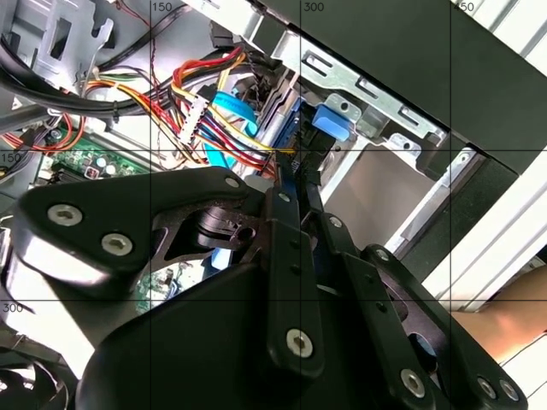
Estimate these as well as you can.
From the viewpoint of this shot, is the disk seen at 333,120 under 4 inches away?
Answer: No
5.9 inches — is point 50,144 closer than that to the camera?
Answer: No
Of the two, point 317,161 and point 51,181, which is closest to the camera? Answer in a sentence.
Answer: It looks like point 317,161 is nearer.
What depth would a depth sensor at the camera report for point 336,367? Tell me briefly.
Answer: Somewhere near 2.8 inches.
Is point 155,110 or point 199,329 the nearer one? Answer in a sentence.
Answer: It's point 199,329.
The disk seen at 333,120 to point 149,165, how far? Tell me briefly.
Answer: 8.8 inches
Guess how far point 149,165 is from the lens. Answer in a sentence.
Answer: The camera is 12.7 inches from point 149,165.
